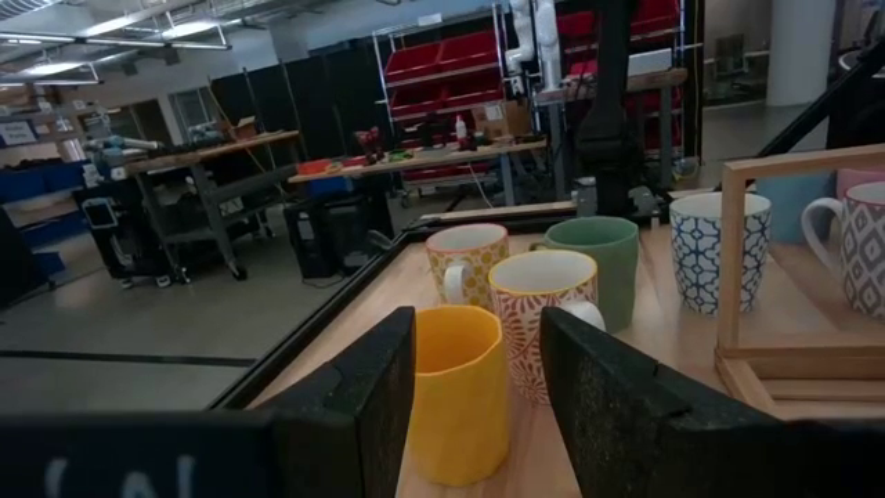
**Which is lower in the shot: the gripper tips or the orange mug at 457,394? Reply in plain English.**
In the shot, the orange mug at 457,394 appears lower than the gripper tips.

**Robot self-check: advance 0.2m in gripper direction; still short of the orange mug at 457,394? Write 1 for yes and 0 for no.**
0

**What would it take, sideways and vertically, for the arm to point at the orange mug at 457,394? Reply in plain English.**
Correction is 0.004m left and 0.120m down.

